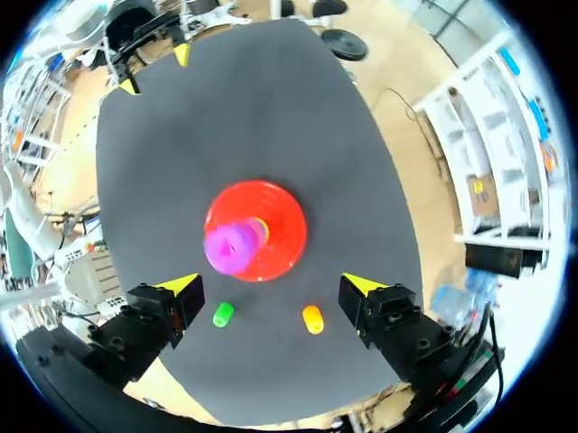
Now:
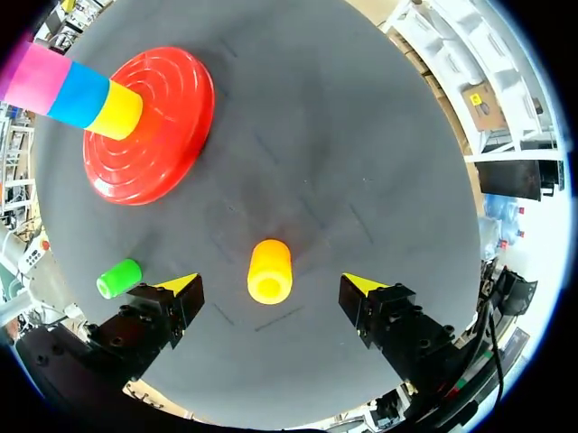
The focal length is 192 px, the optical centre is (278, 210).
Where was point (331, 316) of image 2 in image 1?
[331, 344]
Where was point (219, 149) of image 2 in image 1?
[306, 267]
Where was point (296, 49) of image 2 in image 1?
[355, 216]
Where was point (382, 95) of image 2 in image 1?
[387, 249]
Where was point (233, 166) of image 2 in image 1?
[310, 276]
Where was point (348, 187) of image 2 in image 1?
hidden
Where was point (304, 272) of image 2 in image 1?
[326, 323]
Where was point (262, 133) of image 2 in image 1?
[327, 264]
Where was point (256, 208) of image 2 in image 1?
[315, 295]
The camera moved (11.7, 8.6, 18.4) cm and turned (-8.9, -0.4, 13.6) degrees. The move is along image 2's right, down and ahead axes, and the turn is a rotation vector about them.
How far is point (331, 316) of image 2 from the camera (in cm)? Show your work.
In image 1: (331, 344)
Lens distortion: too large to triangulate
Depth by eye ≈ 16.8 cm
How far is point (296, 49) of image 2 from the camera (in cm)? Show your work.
In image 1: (355, 216)
Lens distortion: too large to triangulate
Depth by eye ≈ 13.7 cm
